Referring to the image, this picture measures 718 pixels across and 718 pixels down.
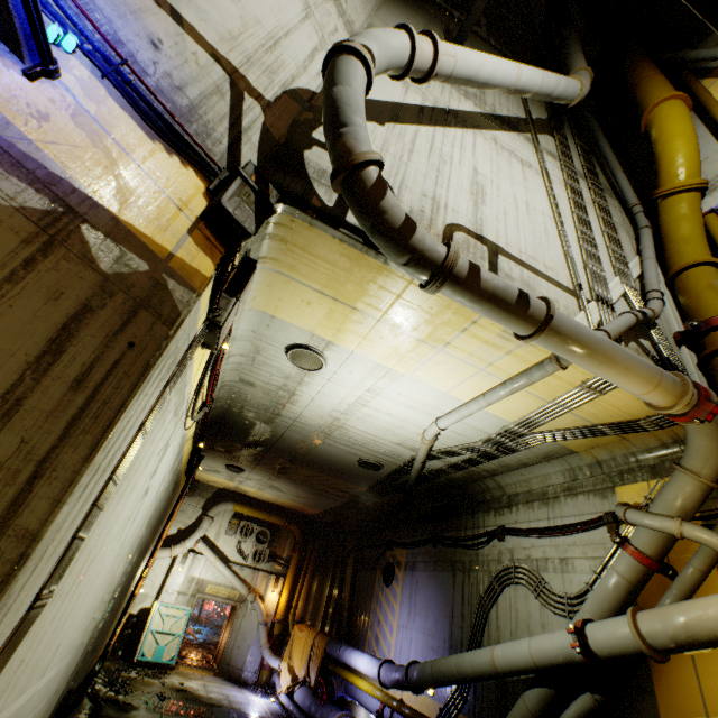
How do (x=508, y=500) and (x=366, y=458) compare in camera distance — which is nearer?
(x=508, y=500)

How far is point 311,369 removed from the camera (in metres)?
7.34

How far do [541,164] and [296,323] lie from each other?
699cm

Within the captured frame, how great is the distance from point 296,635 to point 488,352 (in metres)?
16.2

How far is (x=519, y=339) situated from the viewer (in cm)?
471

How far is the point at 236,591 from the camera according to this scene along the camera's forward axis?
1700cm

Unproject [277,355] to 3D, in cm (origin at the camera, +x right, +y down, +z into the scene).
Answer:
(-165, -8, 728)

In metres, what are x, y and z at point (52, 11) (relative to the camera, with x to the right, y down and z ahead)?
(-2.18, -2.47, 2.55)

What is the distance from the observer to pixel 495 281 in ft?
14.1

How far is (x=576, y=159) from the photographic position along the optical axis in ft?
32.9

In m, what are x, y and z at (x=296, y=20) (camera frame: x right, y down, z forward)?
(-0.96, -5.21, 5.53)

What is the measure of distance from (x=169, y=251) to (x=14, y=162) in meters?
1.06

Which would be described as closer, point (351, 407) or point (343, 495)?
point (351, 407)

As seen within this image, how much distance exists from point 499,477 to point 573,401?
4.48 metres

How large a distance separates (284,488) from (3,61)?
15868 millimetres

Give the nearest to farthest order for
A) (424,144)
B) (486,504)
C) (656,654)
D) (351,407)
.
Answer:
(656,654)
(424,144)
(351,407)
(486,504)

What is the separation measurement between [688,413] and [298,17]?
8331 millimetres

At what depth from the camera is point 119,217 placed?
282 centimetres

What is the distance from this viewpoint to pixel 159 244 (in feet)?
10.1

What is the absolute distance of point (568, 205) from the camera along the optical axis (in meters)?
8.10

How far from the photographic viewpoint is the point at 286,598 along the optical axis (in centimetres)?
1723

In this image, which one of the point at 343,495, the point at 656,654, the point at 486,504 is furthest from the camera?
the point at 343,495

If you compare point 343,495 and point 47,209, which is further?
point 343,495
